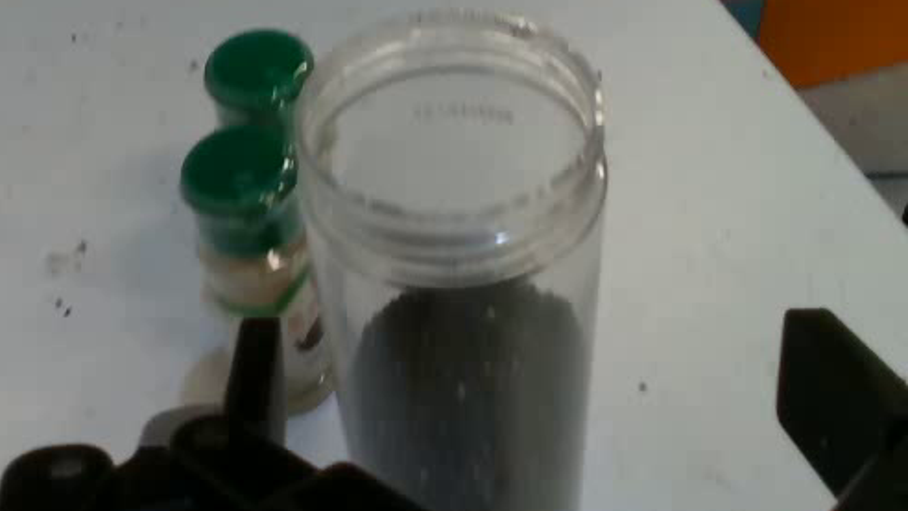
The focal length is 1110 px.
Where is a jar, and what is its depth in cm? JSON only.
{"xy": [451, 128], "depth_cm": 22.7}
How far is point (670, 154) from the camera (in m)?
0.45
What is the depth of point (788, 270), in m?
0.40
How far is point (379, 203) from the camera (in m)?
0.20
